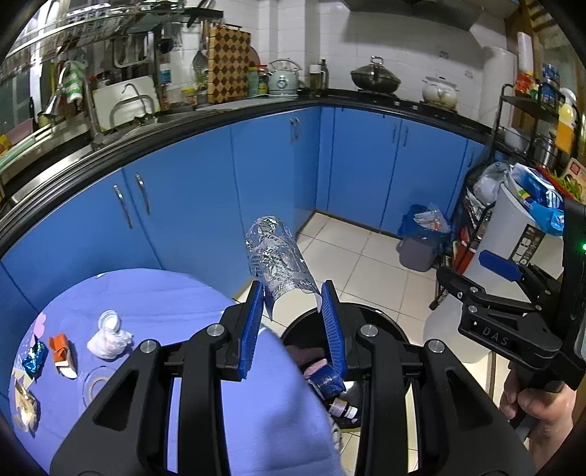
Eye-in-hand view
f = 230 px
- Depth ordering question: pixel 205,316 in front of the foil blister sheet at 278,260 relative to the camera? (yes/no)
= no
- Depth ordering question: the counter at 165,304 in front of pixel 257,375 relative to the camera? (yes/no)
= no
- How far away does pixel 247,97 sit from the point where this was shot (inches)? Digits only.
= 46.1
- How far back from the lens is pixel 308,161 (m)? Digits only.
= 1.193
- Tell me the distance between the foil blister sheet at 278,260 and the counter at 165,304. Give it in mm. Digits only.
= 251
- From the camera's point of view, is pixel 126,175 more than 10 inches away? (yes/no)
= yes
